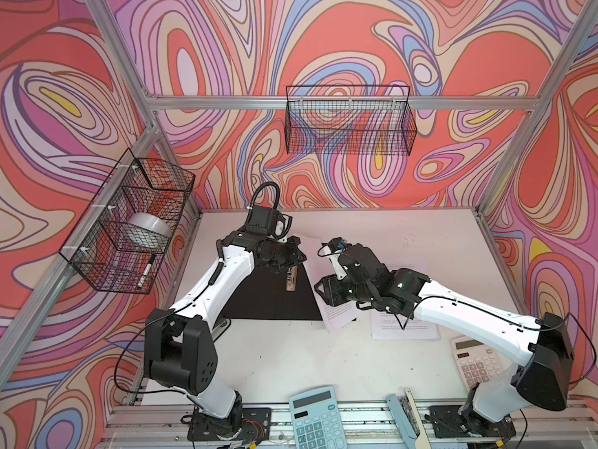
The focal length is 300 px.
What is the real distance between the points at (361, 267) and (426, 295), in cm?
12.4
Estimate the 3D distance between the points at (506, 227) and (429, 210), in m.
0.29
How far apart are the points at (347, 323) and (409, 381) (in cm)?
23.0
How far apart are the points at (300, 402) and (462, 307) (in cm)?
49.1
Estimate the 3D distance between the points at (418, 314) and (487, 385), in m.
0.26
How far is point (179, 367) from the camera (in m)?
0.45
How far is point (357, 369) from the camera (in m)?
0.84
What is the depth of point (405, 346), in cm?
87.9
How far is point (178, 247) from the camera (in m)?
1.14
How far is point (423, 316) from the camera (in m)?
0.52
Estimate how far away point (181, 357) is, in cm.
45.8
